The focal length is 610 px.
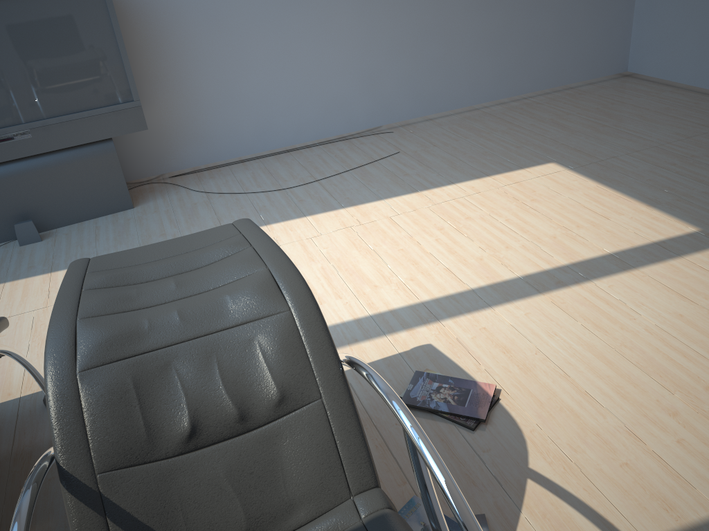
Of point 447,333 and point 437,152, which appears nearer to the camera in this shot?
point 447,333

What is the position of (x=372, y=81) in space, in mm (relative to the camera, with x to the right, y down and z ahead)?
(143, -1487, 4968)

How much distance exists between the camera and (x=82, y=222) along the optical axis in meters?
4.12

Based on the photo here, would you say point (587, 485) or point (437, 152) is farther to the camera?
point (437, 152)

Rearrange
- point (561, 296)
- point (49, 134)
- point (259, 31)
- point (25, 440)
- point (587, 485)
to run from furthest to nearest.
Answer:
point (259, 31) → point (49, 134) → point (561, 296) → point (25, 440) → point (587, 485)

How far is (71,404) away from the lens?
4.81 feet

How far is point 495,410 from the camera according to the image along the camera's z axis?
2.19m

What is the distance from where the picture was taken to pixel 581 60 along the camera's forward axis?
5598 millimetres

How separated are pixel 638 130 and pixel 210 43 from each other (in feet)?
10.4

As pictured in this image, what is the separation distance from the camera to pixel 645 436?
2011 millimetres

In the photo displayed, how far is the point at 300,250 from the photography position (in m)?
3.42

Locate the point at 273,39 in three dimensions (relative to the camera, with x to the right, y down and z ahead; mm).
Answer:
(-603, -1676, 4551)

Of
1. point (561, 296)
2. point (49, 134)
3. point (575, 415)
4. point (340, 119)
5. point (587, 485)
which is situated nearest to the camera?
point (587, 485)

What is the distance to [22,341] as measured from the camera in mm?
2908

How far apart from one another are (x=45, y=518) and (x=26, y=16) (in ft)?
9.59

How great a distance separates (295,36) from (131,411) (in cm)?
374

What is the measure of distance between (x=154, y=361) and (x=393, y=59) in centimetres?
397

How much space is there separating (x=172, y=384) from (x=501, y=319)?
1.56 metres

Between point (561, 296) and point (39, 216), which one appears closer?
point (561, 296)

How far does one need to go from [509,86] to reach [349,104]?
1516 mm

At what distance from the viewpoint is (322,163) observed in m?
4.63

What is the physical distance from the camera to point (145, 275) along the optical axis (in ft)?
6.24

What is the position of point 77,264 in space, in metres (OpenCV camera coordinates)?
(-0.89, 0.00, 1.99)
